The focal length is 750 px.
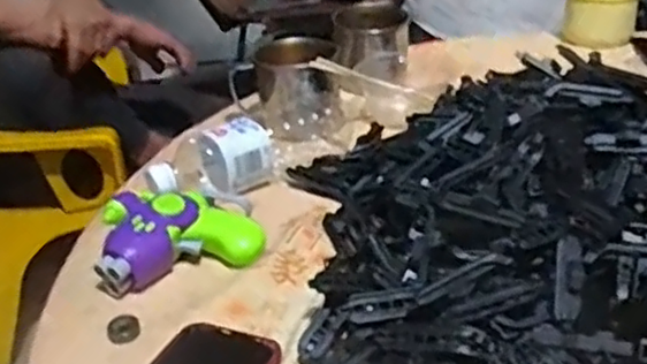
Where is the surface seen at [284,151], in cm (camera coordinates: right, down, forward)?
(-4.0, -3.2, 78.9)

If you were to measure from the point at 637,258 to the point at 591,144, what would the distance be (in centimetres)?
17.8

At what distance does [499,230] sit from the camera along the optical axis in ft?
1.715

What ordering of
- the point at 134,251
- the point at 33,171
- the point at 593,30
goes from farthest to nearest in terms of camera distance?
the point at 33,171 → the point at 593,30 → the point at 134,251

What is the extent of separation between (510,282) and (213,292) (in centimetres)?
22.4

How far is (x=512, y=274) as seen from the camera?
0.502 metres

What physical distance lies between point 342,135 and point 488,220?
0.323 metres

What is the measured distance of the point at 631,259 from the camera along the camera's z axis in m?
0.474

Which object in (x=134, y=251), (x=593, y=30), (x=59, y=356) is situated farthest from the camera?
(x=593, y=30)

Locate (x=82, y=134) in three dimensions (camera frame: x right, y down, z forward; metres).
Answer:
(-0.438, -0.088, 1.386)

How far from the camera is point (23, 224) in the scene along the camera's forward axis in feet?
4.904

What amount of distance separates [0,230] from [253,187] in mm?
1005

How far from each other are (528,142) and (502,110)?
0.080m

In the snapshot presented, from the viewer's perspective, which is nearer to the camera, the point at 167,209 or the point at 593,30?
the point at 167,209

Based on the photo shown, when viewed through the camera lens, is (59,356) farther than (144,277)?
No

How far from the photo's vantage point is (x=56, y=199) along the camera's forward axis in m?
1.483

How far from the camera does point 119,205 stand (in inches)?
24.55

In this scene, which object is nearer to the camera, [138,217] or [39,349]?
[39,349]

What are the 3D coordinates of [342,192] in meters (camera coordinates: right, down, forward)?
(0.018, 0.010, 0.684)

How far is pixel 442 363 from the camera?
0.464 metres

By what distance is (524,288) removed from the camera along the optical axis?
0.494 meters

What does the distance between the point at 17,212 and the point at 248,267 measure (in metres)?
1.062

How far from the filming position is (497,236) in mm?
522
